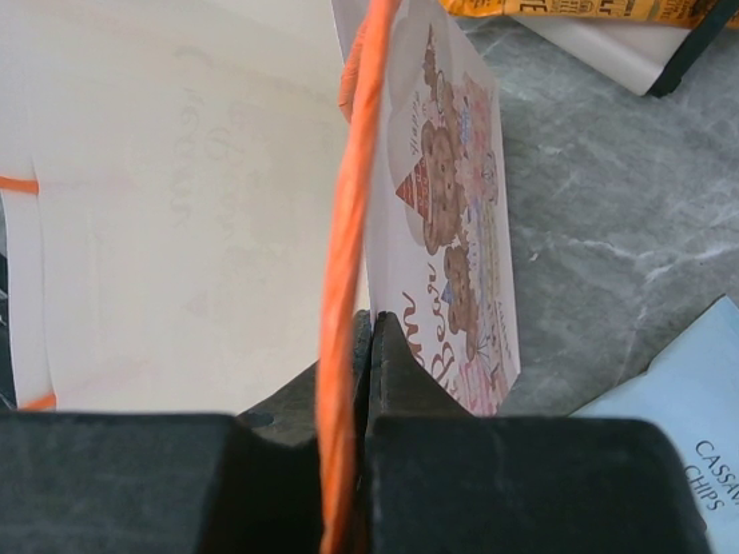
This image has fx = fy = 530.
Prompt: Relative to the camera, is point [565, 487] nearer than point [626, 230]? (yes/no)
Response: Yes

Prompt: Which of these two is further from the camera: point [671, 513], point [623, 43]?
Response: Point [623, 43]

Prompt: What's the depth of point [670, 54] in this frame (cm)? A rough figure will do.
Response: 35 centimeters

Prompt: Along the viewing direction, how far away is point [543, 143] (cm)? A rough figure will do.
Response: 40 centimeters

Prompt: Taking depth into account, what's the distance between point [543, 143] and point [671, 513] (cm)? A rough figure will do.
Response: 41 centimeters

Prompt: Can you tell how far point [535, 313] is from the camera (cm)? A rough figure will do.
Response: 40 centimeters

